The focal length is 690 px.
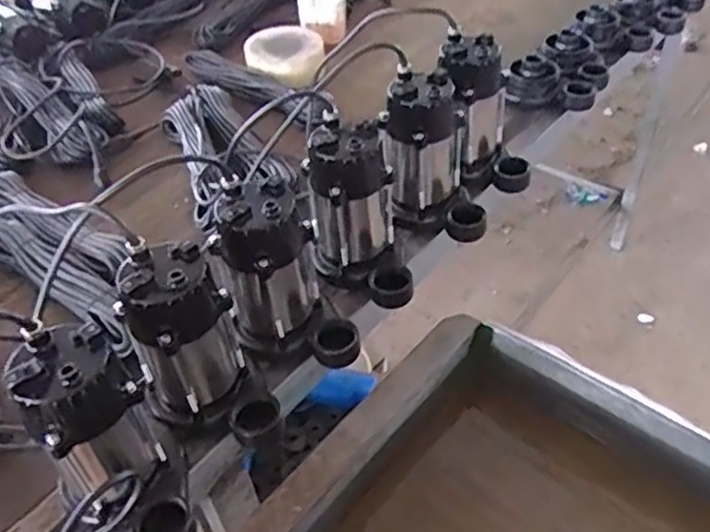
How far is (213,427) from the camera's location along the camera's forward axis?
2.429ft

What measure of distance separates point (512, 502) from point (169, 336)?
43.0 centimetres

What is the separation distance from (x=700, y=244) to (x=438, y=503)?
1.568m

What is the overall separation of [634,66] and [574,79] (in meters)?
1.345

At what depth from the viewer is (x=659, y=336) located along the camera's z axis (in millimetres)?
1765

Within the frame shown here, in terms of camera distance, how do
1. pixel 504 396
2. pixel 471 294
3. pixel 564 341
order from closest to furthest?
pixel 504 396 → pixel 564 341 → pixel 471 294

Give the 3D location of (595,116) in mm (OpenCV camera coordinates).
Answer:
(806, -501, 2310)

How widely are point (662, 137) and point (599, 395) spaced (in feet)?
5.760

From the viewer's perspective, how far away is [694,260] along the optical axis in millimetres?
1975

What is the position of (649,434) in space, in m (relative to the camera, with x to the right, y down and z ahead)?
(0.325, 0.186, 0.759)

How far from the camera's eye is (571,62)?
117.0 cm

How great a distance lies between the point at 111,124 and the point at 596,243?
4.511 feet

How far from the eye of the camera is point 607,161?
2.290 meters

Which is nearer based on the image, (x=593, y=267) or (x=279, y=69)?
(x=279, y=69)

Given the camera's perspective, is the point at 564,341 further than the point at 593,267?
No

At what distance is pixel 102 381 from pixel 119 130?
673 millimetres

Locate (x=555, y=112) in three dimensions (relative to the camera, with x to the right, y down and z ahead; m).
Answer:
(0.341, -0.260, 1.168)

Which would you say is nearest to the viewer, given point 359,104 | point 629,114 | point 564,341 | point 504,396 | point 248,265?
point 248,265

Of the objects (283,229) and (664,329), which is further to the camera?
(664,329)

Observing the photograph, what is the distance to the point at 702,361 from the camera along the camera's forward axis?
1.702 m

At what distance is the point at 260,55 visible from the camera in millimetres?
1210

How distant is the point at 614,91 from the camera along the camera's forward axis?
7.654 feet

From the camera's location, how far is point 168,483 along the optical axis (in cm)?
67.5
